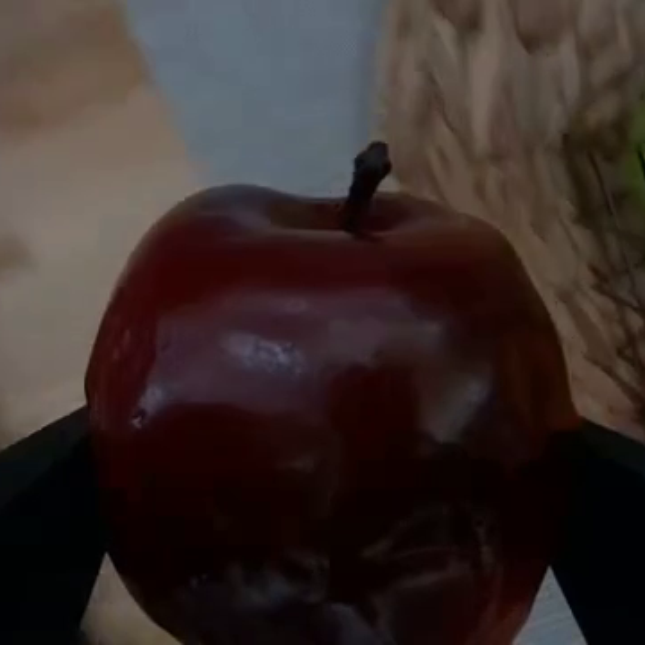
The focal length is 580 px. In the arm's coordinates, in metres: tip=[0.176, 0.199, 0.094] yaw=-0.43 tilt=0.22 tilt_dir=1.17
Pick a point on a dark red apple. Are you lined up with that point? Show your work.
Dark red apple: at (328, 386)
Spot straight below the gripper: (327, 428)
Gap right in the picture ≈ -0.003 m
Gap up in the picture ≈ 0.017 m
Picture right, in the arm's axes = (cos(yaw), sin(yaw)) = (cos(-0.43), sin(-0.43)) = (0.909, -0.417)
Picture up, in the arm's axes = (-sin(yaw), cos(yaw)) = (0.417, 0.909)
Move = gap right × picture right + gap up × picture up = -0.003 × (0.909, -0.417) + 0.017 × (0.417, 0.909) = (0.004, 0.017) m
Target = tip + move = (0.176, 0.199) + (0.004, 0.017) = (0.180, 0.216) m
Distance to move = √(0.004² + 0.017²) = 0.017 m
Lined up (within 0.02 m)? 0.017 < 0.02, so yes
